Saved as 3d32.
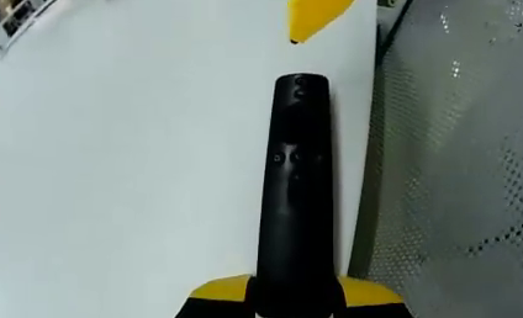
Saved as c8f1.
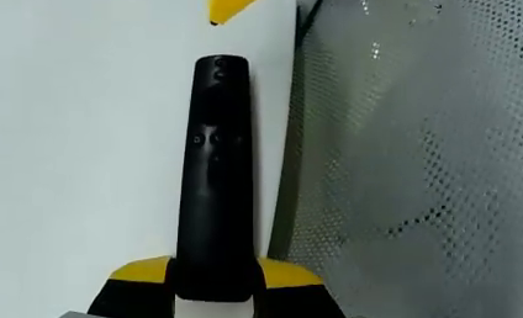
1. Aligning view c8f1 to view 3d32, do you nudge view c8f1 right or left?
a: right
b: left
a
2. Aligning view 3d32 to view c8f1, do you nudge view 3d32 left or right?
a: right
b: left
b
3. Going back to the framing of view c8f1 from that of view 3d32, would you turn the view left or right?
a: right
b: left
a
